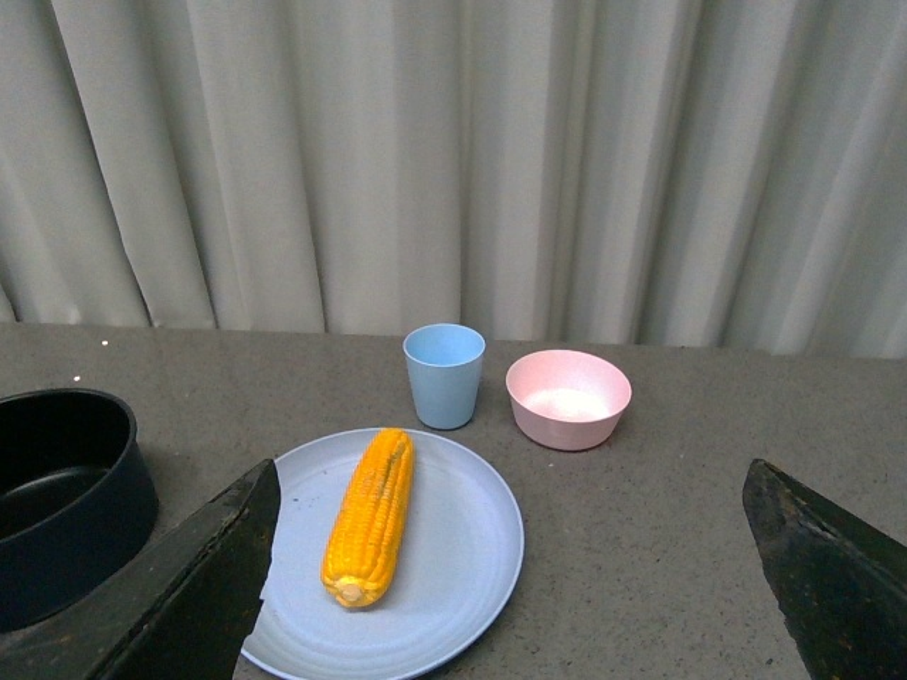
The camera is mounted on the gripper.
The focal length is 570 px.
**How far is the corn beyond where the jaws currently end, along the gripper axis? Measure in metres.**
approx. 0.180 meters

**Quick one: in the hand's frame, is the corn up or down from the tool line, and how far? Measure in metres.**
down: 0.230 meters

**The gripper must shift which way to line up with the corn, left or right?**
left

